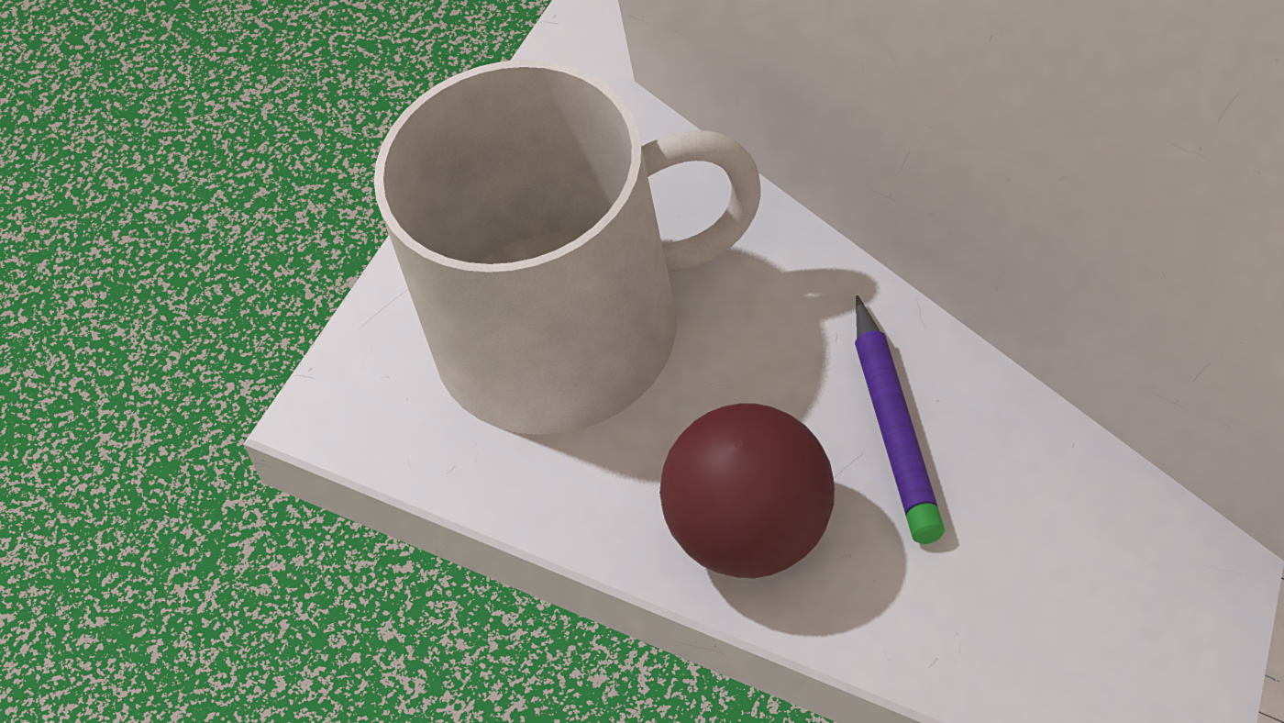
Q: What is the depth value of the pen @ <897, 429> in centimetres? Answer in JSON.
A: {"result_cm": 79.5}
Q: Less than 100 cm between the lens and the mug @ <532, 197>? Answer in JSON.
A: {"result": true}
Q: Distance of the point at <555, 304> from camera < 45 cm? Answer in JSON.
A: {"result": false}
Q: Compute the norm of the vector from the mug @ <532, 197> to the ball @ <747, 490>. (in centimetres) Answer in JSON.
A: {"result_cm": 16.3}
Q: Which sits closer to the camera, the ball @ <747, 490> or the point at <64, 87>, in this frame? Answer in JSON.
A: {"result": "ball @ <747, 490>"}
